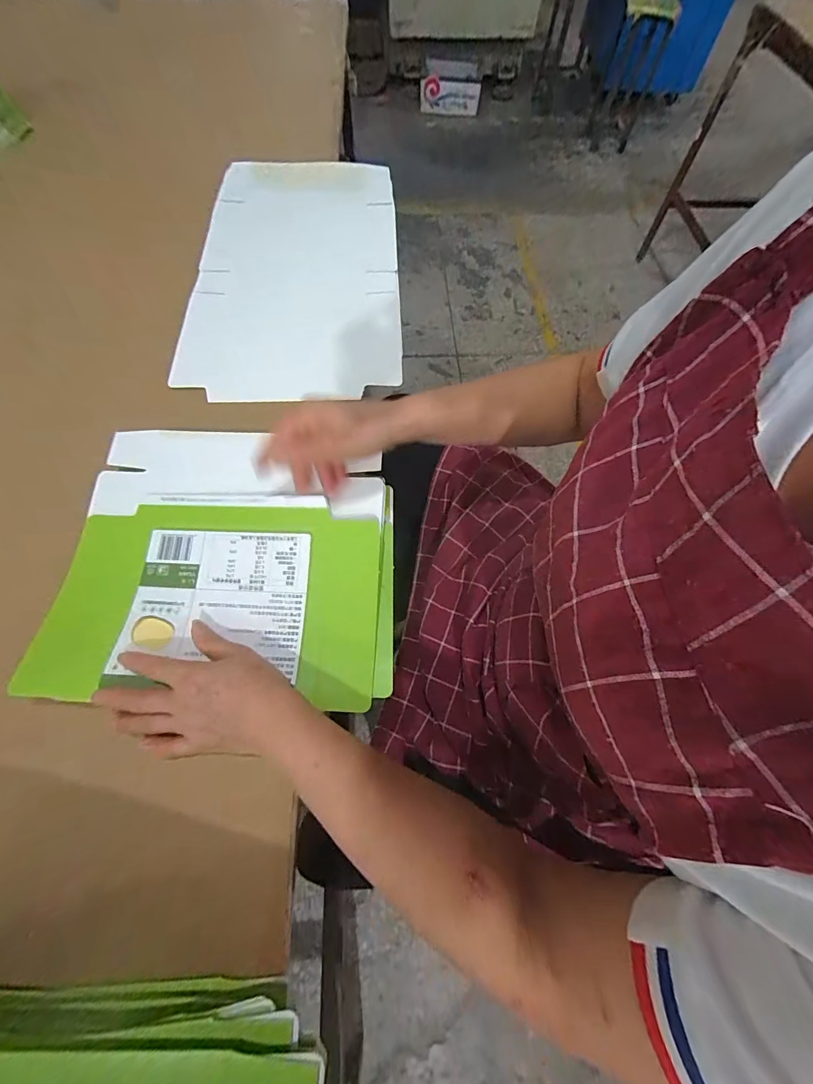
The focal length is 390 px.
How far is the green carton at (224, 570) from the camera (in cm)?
36.5
